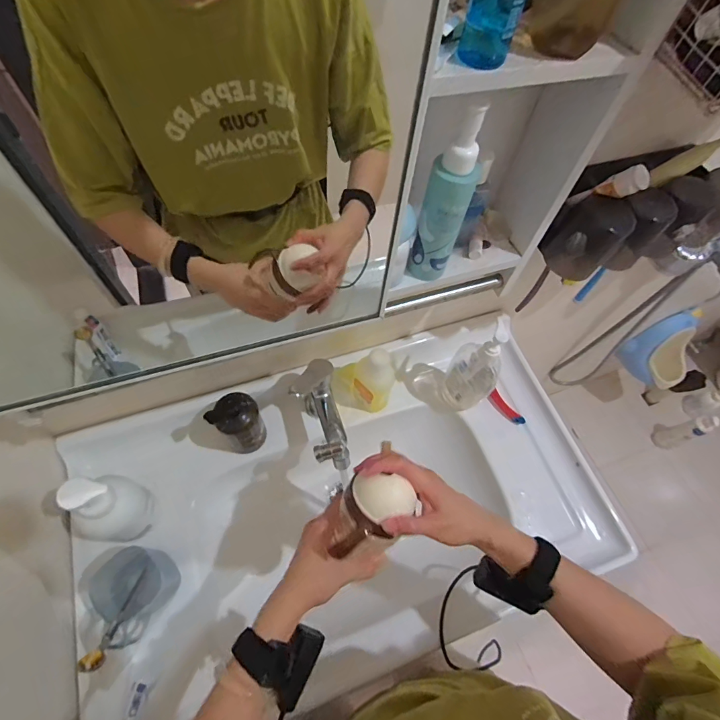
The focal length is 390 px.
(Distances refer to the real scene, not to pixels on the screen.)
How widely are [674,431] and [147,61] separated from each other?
1947 mm

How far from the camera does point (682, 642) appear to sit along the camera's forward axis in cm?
34.8

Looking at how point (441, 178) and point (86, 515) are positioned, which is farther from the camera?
point (86, 515)

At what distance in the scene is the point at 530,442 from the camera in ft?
2.297

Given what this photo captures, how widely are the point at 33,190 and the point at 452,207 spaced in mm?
810

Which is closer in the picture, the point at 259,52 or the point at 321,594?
the point at 321,594

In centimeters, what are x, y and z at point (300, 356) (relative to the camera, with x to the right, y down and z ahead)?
(-11.3, -0.7, 74.3)

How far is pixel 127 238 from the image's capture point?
61.4 cm

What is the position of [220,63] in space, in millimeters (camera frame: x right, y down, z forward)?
(-185, -393, 518)

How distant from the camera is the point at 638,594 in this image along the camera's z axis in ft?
4.239

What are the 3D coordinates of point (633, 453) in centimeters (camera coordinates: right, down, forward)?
(110.2, 37.8, 157.7)

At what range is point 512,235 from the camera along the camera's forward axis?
1.585 feet

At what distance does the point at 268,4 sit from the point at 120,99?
0.227m

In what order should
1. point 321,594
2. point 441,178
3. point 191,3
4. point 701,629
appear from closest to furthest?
point 441,178, point 321,594, point 191,3, point 701,629

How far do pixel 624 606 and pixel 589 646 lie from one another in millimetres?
52

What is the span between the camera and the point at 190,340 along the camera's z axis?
2.574 ft

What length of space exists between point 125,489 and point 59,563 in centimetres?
13.9

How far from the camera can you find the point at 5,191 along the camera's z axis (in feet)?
2.160

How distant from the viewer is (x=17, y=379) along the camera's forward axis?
617 millimetres

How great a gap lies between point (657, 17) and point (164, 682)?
2.782ft

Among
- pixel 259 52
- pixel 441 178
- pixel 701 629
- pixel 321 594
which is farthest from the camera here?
pixel 701 629

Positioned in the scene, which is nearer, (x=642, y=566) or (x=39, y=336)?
(x=39, y=336)

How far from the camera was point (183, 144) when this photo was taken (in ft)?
1.882
